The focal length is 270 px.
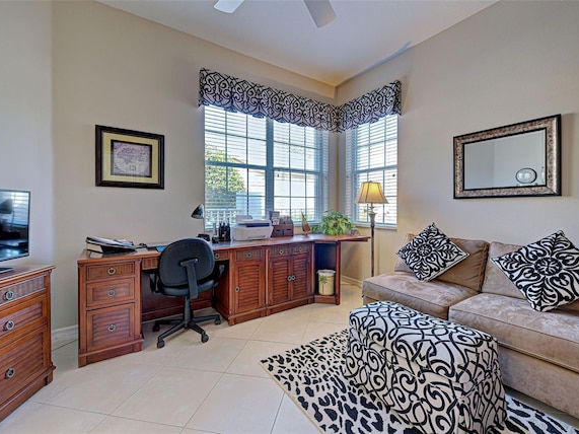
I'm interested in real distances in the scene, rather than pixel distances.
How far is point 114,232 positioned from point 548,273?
3.53 m

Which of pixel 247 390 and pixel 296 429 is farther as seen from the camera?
pixel 247 390

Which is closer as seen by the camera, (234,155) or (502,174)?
(502,174)

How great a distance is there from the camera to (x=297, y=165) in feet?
12.6

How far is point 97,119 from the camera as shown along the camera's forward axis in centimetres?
250

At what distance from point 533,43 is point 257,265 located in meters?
3.15

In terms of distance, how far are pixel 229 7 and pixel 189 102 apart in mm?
1243

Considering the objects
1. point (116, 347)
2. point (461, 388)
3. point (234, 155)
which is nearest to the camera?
point (461, 388)

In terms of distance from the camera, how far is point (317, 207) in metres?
4.05

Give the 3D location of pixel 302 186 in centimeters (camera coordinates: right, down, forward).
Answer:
(20, -45, 389)

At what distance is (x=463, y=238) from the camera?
2653 millimetres

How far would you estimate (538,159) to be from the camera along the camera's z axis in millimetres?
2123

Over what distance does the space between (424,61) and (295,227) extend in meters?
2.52

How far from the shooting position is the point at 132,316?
7.13 feet

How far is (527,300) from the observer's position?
1.79 metres

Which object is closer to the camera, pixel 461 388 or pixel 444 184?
pixel 461 388

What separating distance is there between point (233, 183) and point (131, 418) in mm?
2369

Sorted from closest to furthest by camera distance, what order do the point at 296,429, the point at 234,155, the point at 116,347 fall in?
the point at 296,429 < the point at 116,347 < the point at 234,155

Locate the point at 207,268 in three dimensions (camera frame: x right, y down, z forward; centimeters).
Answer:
(-70, 44, 233)

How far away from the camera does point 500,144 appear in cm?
236

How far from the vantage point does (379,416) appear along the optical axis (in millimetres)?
1465

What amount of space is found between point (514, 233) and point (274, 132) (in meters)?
2.89

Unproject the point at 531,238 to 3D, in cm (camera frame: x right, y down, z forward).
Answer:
(208, 19, 219)
